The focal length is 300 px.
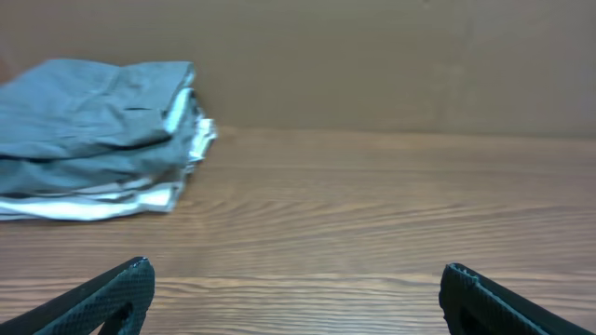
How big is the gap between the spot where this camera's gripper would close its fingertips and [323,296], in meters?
0.207

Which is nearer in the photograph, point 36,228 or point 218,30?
point 36,228

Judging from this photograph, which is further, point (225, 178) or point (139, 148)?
point (225, 178)

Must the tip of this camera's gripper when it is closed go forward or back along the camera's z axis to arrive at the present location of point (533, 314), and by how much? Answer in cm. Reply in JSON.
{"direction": "back", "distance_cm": 3.3}

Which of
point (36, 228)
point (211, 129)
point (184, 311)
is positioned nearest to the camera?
point (184, 311)

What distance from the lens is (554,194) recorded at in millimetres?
470

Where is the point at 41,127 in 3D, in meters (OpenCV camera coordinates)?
(-0.288, -0.045, 0.334)

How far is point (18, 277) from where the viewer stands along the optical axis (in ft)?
0.905

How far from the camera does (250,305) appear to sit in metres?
0.269

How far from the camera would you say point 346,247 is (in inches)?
13.38

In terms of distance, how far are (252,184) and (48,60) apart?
0.380m

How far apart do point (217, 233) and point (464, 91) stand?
0.559m

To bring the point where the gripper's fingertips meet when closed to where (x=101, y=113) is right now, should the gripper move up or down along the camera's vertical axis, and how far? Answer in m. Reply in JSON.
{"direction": "up", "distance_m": 0.099}

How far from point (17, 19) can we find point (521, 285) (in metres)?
0.784

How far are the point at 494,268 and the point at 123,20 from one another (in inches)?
24.87

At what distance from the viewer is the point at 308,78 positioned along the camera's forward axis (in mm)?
567

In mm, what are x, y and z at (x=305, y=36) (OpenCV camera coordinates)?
(12, -230, 526)

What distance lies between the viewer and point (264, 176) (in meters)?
0.457

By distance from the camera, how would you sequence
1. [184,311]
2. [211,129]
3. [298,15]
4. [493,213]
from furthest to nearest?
[211,129]
[298,15]
[493,213]
[184,311]

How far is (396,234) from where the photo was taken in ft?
1.196

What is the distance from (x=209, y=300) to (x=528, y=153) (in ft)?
2.137

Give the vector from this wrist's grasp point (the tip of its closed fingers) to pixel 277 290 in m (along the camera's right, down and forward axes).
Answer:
(-0.020, 0.082, 0.190)

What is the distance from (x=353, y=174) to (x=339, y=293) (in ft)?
0.748

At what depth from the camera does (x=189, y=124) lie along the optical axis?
40.8 centimetres

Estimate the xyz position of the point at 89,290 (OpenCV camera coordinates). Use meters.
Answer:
(-0.049, 0.029, 0.070)

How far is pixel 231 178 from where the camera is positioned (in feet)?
1.461
